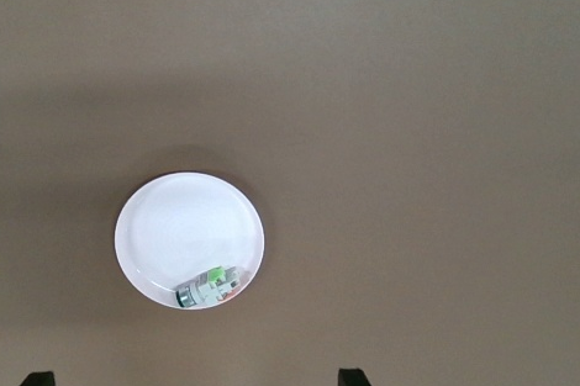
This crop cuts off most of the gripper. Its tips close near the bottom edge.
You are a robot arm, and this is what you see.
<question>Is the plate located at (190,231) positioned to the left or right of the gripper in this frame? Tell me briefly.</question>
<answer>I'm going with left.</answer>
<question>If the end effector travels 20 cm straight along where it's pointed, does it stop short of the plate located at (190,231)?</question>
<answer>yes</answer>
